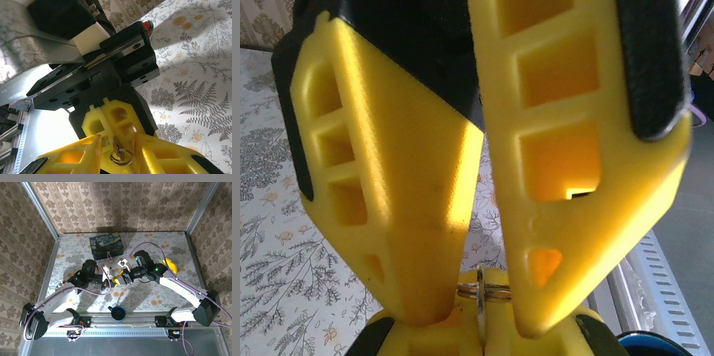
Estimate how far pixel (619, 297) lies from pixel (287, 322) in the physical scene. Give it in inches.
Answer: 13.4
camera to pixel (274, 278) distance pls
Give it in inches.
Answer: 11.5
I want to know how far pixel (494, 231) is from the camera. Give it in inches.
Answer: 14.4
Find the distance between pixel (321, 292) and the camera. Give it in inches.
Answer: 11.4
Now find how far pixel (321, 292) is from pixel (275, 117). Give it in inches.
Answer: 13.1
